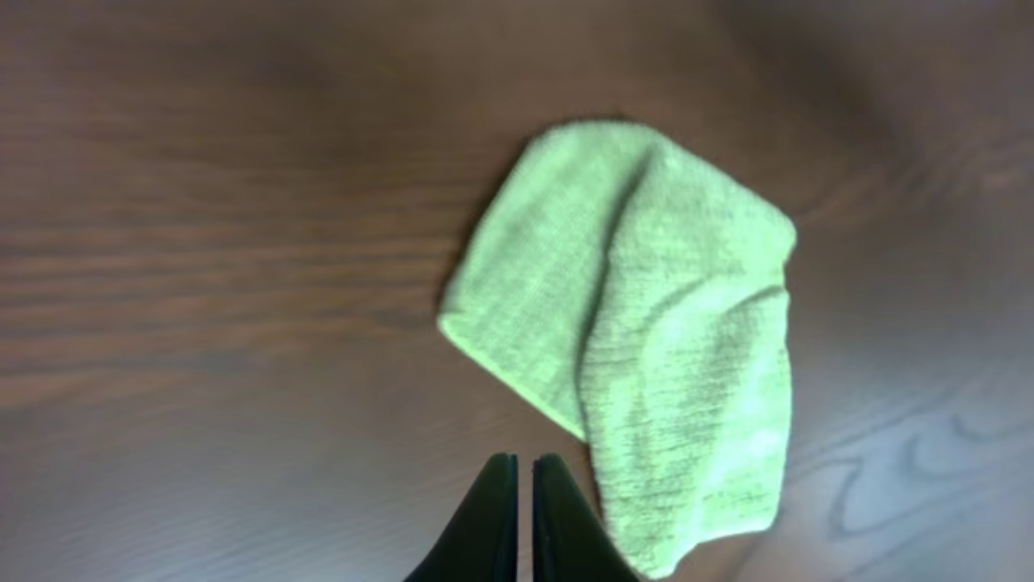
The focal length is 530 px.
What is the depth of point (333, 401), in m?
0.254
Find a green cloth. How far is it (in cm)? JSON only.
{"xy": [616, 304], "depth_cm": 29.7}
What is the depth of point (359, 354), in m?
0.261
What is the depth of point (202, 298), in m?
0.237
